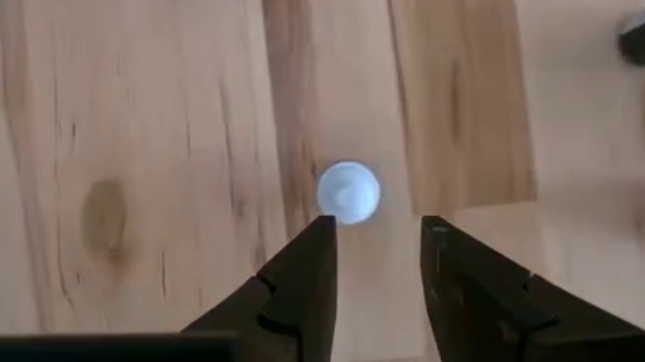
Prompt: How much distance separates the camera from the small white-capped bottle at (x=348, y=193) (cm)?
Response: 12.3 centimetres.

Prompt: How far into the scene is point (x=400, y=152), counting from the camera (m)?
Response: 0.160 metres.

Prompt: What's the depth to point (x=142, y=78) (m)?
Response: 0.168 metres.

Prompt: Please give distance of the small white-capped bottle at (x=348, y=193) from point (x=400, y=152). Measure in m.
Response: 0.044 metres.

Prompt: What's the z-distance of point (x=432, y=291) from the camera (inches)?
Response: 3.7 inches.

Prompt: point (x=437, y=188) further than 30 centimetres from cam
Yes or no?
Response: No.

